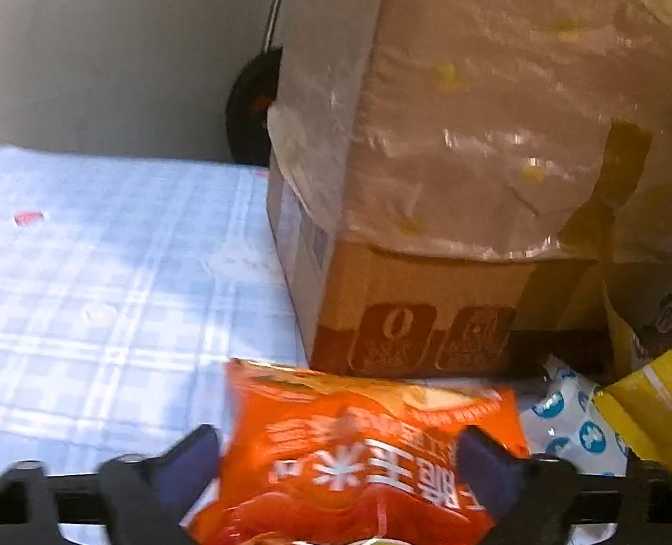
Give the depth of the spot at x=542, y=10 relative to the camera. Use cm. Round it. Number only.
14

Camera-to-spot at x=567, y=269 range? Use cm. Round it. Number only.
21

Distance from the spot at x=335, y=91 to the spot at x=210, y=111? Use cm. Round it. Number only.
136

